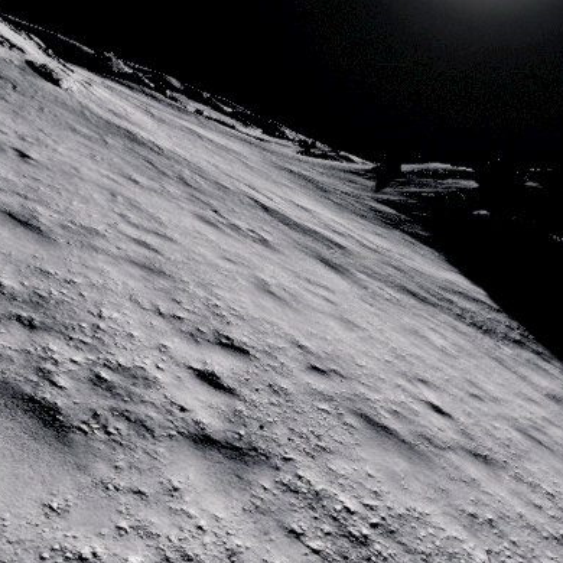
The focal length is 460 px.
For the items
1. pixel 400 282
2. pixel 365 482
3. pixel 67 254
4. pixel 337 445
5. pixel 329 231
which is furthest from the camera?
pixel 329 231

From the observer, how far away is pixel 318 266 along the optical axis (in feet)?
45.5

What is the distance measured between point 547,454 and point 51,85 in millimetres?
20813

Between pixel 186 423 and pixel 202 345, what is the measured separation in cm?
171

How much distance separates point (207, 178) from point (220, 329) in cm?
1421

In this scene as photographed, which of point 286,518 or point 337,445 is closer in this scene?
point 286,518

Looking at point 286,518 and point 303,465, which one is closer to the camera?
point 286,518

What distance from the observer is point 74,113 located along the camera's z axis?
18.5m

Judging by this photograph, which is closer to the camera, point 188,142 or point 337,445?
point 337,445

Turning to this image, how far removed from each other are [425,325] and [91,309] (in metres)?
9.70

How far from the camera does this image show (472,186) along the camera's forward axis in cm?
4965

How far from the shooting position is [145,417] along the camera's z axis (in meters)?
4.22

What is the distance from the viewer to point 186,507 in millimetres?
3423

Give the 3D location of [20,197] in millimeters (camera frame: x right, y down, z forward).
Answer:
(-4130, -1276, 8193)

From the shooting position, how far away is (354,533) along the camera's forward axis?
3.84m

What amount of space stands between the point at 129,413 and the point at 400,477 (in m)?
3.05

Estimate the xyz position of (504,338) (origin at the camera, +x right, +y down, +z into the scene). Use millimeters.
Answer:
(8576, 2191, 16781)

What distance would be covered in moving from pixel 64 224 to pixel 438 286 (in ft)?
56.7

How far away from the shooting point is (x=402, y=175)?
5953 centimetres

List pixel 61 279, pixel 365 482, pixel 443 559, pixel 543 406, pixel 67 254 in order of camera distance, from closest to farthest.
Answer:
1. pixel 443 559
2. pixel 365 482
3. pixel 61 279
4. pixel 67 254
5. pixel 543 406

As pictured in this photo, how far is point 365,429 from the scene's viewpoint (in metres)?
5.72

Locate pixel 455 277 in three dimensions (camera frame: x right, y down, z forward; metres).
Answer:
(9.56, -0.14, 24.64)

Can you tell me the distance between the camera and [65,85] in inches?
826
